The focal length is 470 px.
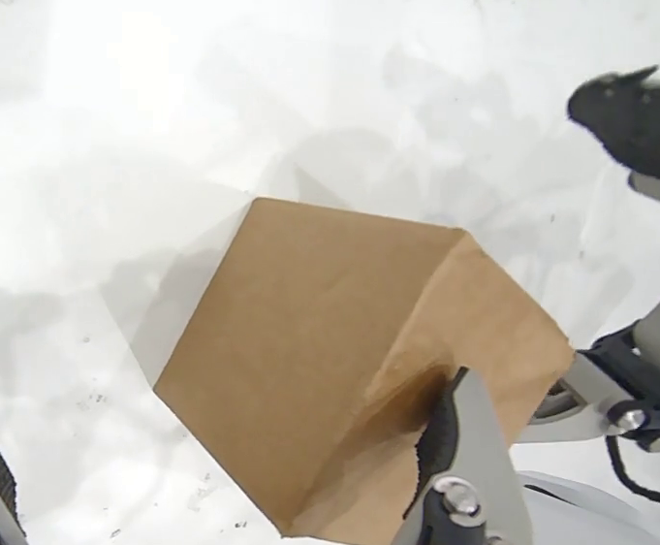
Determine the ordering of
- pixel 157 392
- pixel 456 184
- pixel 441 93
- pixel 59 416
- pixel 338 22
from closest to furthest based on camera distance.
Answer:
pixel 59 416
pixel 157 392
pixel 338 22
pixel 441 93
pixel 456 184

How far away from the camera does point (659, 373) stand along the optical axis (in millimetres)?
179

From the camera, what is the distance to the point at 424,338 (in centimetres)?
11.7

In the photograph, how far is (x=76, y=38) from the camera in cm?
11.9

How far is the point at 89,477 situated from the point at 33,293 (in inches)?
2.92

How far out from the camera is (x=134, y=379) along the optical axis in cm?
15.1

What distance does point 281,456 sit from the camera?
0.114 m

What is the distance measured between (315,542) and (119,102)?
0.240 metres

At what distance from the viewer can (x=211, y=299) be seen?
159 millimetres

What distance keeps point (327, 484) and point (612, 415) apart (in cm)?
10.9

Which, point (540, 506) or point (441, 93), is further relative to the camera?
point (540, 506)

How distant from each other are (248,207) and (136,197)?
0.042 meters

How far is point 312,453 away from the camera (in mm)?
111

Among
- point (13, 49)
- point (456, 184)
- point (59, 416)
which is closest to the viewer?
point (13, 49)

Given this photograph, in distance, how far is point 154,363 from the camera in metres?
0.156

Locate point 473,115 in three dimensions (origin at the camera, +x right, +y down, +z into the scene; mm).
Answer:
(61, -67, 237)

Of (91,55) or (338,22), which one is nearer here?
(91,55)

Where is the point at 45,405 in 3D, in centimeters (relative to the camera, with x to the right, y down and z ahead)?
(-9.1, 4.2, 13.1)

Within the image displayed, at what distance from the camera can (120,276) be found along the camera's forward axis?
0.461 ft

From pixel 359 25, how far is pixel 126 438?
6.68 inches

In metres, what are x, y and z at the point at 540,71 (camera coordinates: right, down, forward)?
(0.096, -0.093, 0.262)

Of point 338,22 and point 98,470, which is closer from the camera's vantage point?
point 98,470
